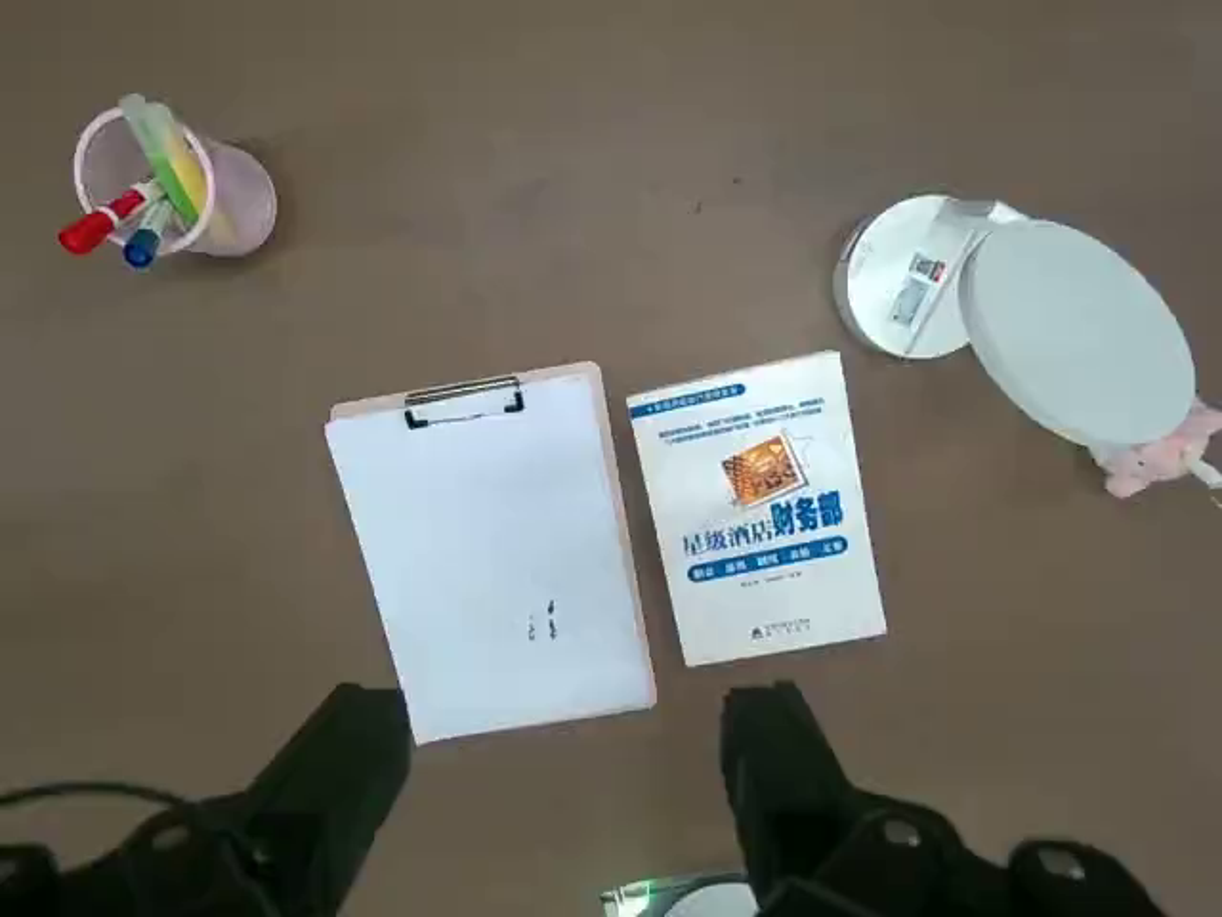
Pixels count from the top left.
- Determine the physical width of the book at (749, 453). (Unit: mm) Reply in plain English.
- Best guess: 167 millimetres.
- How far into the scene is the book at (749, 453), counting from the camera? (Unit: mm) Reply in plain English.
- About 588 millimetres from the camera.
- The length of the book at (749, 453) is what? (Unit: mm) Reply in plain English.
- Probably 241 millimetres.
